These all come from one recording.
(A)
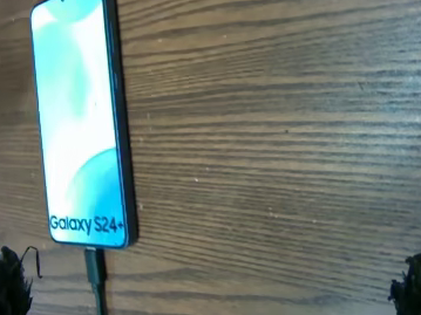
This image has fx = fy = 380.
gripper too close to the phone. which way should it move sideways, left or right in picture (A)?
right
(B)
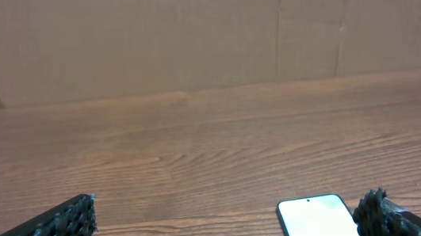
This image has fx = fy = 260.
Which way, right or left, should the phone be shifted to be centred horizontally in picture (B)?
left
